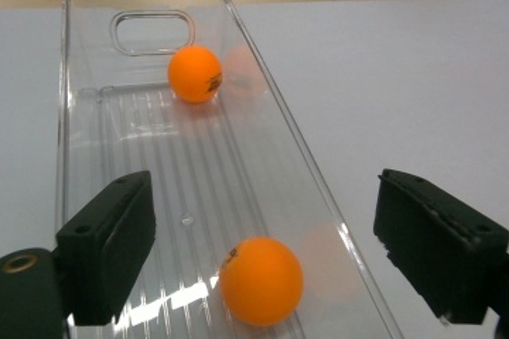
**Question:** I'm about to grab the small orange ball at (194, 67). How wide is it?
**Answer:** 37 millimeters

